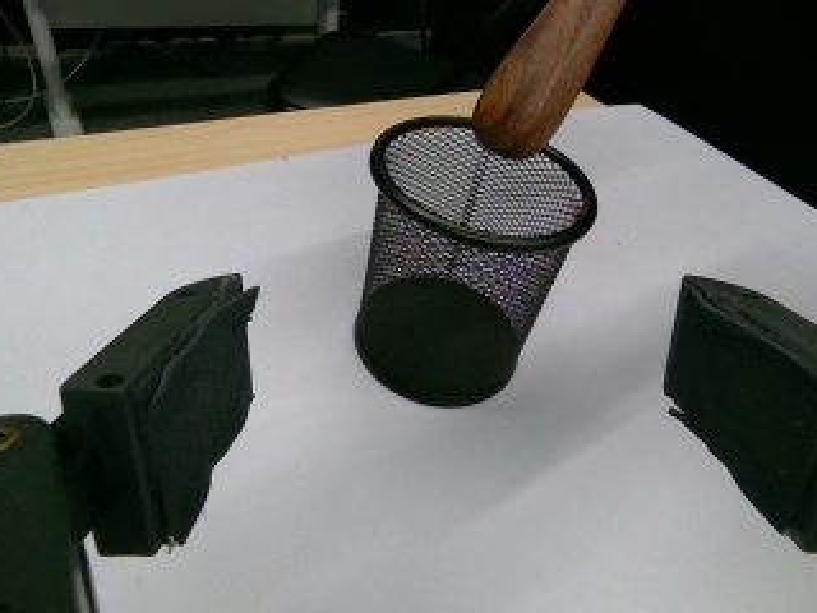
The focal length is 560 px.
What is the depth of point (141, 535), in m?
0.069
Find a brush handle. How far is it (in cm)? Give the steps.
Location: (534, 85)
Edge pixels: (513, 48), (581, 89)
Size in the image = √((581 - 513)² + (89 - 48)²) = 79 px
Physical size ≈ 2.7 cm
Depth = focal length × physical size / size in the image = 560 × 2.7 / 79 = 19.1 cm
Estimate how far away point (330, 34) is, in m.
1.131
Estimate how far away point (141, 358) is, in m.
0.069
